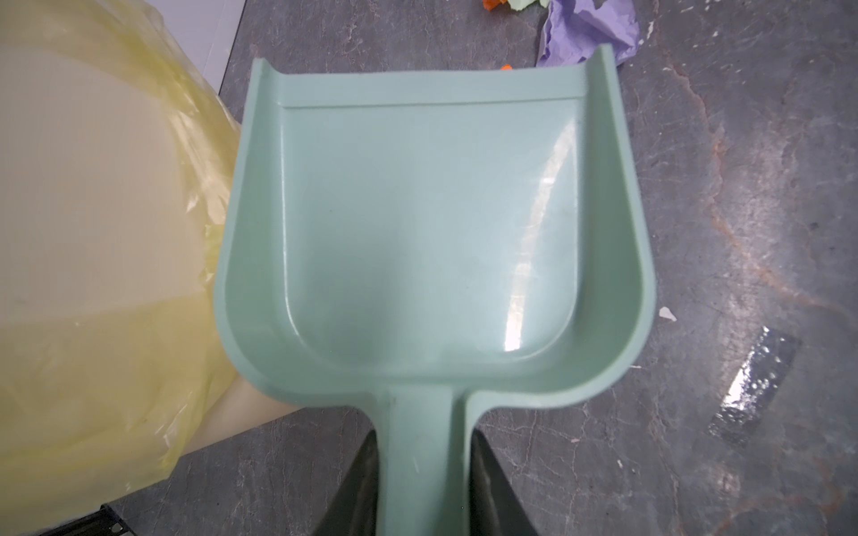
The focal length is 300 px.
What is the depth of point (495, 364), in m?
0.11
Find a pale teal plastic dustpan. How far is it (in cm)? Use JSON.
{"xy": [436, 283], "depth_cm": 11.9}
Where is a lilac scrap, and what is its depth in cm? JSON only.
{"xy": [579, 27], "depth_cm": 25.3}
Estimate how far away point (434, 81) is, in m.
0.13
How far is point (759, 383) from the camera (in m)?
0.18
